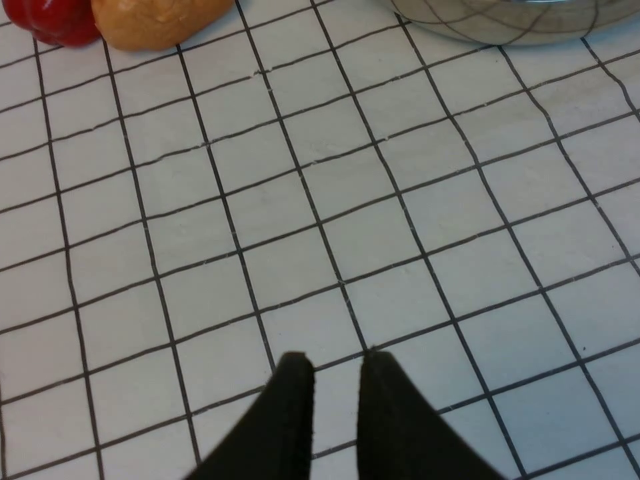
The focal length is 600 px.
Along the viewing direction, how far away is pixel 291,377?
a. 101 mm
b. 65 mm
Answer:
a
Quick one: depth of pixel 510,275?
a. 884 mm
b. 311 mm
c. 524 mm
Answer:
b
what is distance of pixel 179,197 to the camera
a. 1220 mm
b. 2276 mm
c. 655 mm
d. 351 mm
Answer:
d
Given 150 mm, is pixel 96,185 nearer the camera than that?
a. Yes
b. No
Answer:
b
